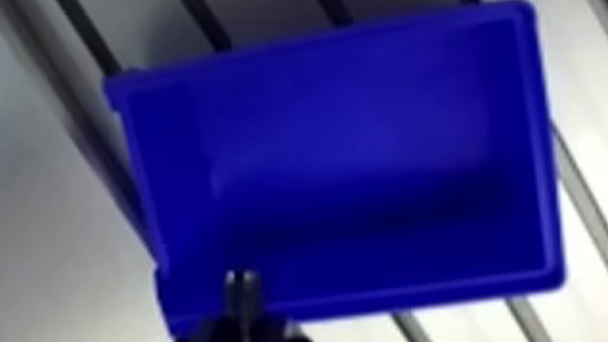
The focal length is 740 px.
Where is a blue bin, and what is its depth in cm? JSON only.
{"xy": [341, 153], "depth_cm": 31.9}
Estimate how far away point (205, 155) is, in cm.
32.2
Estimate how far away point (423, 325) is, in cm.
34.7
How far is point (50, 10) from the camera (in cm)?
30.5
